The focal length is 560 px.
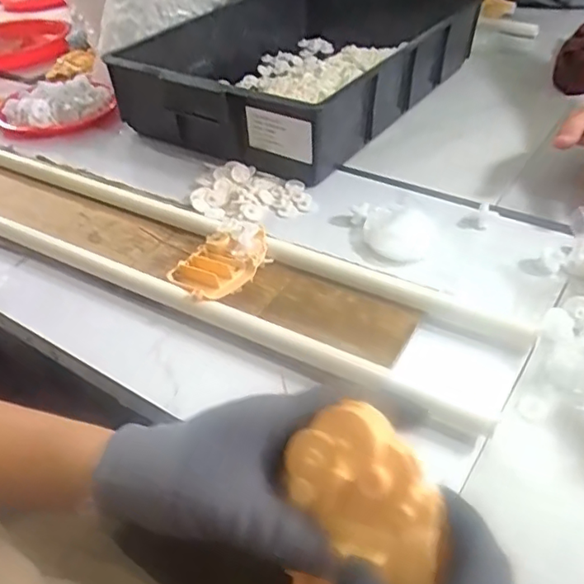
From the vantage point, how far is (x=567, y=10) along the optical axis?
3.955 ft

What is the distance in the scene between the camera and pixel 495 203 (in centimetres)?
64.0

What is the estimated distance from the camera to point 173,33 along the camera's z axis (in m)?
0.867

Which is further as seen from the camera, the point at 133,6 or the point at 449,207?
the point at 133,6

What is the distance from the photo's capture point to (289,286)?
1.724 feet

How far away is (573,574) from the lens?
335mm

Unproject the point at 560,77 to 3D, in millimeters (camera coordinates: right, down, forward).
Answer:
(398, -318, 870)

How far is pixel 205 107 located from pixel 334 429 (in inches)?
20.91

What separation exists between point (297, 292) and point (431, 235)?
149 millimetres

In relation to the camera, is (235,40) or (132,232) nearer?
(132,232)

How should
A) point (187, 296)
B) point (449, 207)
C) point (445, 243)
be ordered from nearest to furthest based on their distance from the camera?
point (187, 296), point (445, 243), point (449, 207)

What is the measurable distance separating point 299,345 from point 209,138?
374mm

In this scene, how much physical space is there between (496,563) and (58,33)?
131.3cm

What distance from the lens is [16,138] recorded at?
784 mm

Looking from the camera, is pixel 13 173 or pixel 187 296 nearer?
pixel 187 296

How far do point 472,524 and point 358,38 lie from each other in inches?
37.45

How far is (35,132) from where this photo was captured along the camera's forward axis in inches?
31.45

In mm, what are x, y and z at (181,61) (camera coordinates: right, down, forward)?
(-166, -346, 857)

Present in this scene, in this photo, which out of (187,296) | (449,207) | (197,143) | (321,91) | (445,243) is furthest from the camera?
(321,91)

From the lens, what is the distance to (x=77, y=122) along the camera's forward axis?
0.819 metres

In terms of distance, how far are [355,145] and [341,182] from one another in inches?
2.10

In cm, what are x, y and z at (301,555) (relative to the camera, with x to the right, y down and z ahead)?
(0.4, 11.1, 23.1)

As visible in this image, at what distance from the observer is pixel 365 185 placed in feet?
2.326
